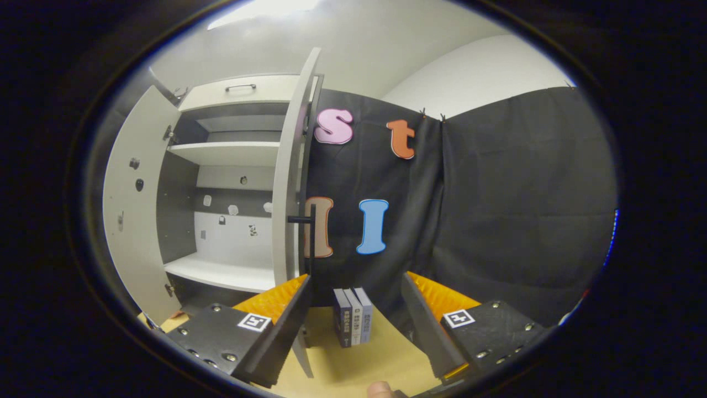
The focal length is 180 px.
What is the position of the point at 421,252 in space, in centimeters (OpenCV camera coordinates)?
(34.8, 29.0, 83.4)

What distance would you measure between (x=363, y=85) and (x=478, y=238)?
212.8 cm

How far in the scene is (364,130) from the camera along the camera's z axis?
79.7 cm

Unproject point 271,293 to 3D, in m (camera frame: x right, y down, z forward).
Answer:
(-0.061, 0.076, 0.105)

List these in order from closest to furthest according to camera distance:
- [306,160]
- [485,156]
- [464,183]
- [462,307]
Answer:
[462,307] < [306,160] < [485,156] < [464,183]

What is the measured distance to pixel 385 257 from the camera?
0.819 m

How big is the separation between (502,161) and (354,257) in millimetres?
828

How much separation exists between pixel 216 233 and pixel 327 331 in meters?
0.637

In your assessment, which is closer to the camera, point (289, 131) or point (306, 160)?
point (289, 131)

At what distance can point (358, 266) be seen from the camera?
2.589 ft

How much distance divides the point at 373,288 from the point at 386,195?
53.5cm

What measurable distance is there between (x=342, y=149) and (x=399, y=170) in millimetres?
301

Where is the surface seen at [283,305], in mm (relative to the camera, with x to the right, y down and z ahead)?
(-46, 76, 91)

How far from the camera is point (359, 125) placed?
79.2cm

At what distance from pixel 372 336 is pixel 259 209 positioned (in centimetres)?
73.6

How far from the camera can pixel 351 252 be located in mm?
776

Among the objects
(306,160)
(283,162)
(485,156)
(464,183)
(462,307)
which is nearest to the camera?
(462,307)

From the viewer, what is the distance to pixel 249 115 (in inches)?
17.94

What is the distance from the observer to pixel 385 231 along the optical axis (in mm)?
818

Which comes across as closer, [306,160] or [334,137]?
[306,160]

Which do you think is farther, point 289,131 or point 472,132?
point 472,132

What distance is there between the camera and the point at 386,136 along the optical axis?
0.829 meters

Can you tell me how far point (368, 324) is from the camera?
1.522ft
